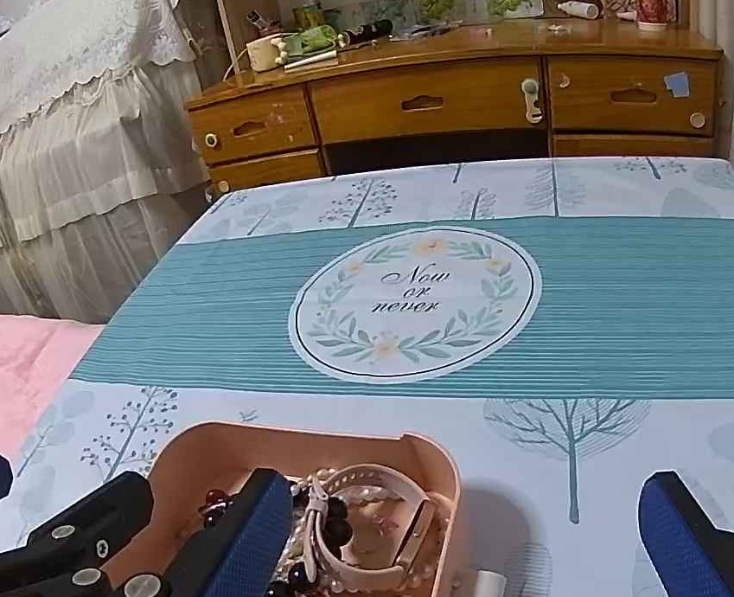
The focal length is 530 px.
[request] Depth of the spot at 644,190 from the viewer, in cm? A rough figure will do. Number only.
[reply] 49
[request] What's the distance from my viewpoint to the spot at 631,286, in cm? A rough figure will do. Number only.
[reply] 37
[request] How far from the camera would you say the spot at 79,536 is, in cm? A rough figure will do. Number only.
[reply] 12
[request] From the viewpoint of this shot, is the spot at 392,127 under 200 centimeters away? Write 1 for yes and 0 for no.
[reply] 1
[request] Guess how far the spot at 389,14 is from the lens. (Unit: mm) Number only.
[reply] 1453
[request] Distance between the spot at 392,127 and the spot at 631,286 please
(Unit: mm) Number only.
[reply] 827
